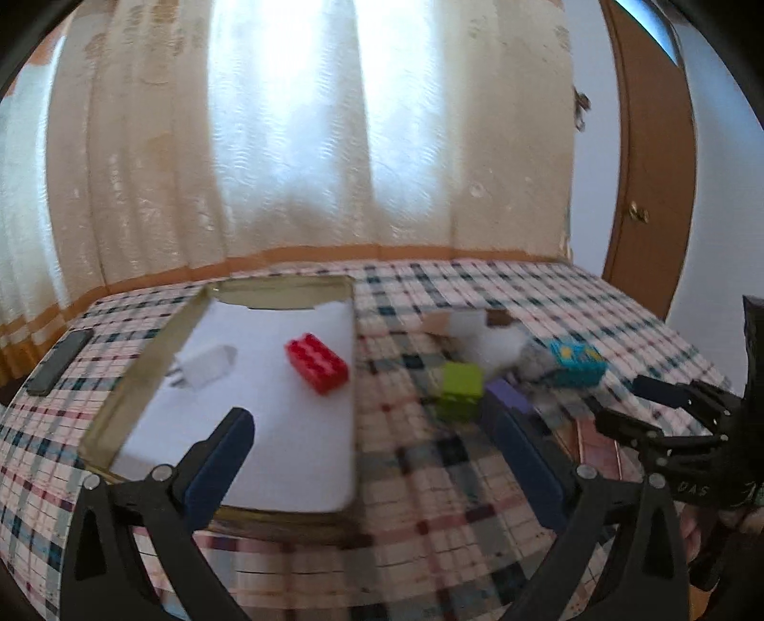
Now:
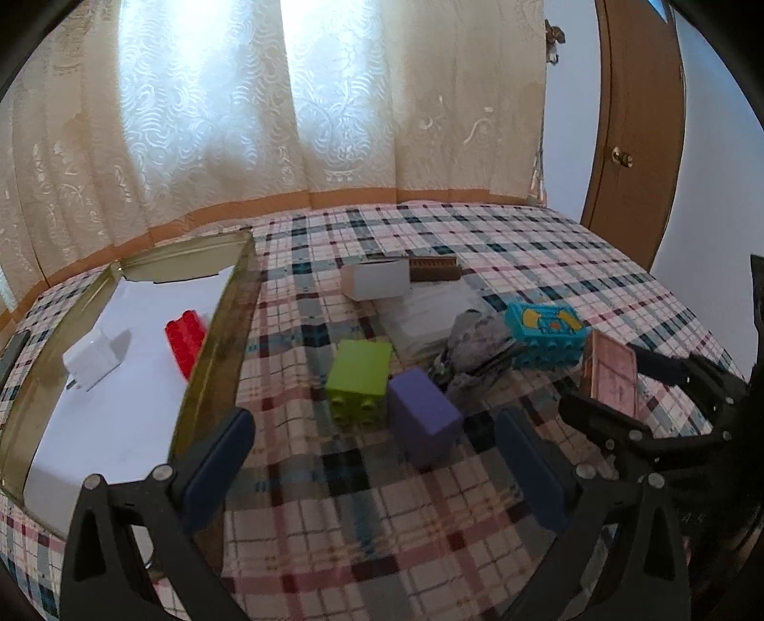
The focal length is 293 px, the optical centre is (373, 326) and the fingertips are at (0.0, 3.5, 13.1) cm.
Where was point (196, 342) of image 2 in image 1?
[326, 358]
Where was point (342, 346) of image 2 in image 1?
[447, 365]
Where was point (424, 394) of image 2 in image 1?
[511, 394]
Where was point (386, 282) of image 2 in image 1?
[471, 324]
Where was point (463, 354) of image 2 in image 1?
[527, 371]
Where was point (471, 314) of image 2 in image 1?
[529, 345]
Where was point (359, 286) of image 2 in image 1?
[453, 325]
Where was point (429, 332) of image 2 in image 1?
[500, 358]
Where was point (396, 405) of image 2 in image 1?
[491, 402]
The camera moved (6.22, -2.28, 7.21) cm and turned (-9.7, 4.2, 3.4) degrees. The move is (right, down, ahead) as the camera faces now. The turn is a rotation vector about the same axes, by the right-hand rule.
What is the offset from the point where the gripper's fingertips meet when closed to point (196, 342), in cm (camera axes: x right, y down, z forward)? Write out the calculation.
In image 1: (326, 358)
Lens distortion: too large to triangulate
Depth ≈ 17.5 cm
Right of the camera ≈ -12.2 cm
Down from the camera ≈ 1.1 cm
From the fingertips = (right, down, depth) − fingertips = (-12.2, 1.1, 17.5) − (0.0, 3.5, 13.1) = (-12.2, -2.4, 4.4) cm
Between the fingers? no
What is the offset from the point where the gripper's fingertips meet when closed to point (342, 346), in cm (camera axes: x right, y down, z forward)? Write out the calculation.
In image 1: (447, 365)
Lens distortion: small
With the camera's turn undone = (447, 365) rotated by (9.7, -4.2, -3.4) degrees = (425, 311)
Shift in x = 425 − 342 = 83 px
Pixels from centre = 425 − 373 = 52 px
Depth = (focal length × move right − pixels from centre × move ahead) ÷ shift = (293 × 6.22 − 52 × 7.21) ÷ 83 = (1822.46 − 374.92) ÷ 83 = 1447.54 ÷ 83 = 17.4 cm
Right of the camera = (x − centre x) × depth ÷ focal length = (342 − 373) × 17.4 ÷ 293 = -1.8 cm
Down from the camera = (y − centre y) × depth ÷ focal length = (346 − 326) × 17.4 ÷ 293 = 1.2 cm
From the fingertips = (right, down, depth) − fingertips = (-1.8, 1.2, 17.4) − (0.0, 3.5, 13.1) = (-1.8, -2.3, 4.3) cm
Between the fingers? no
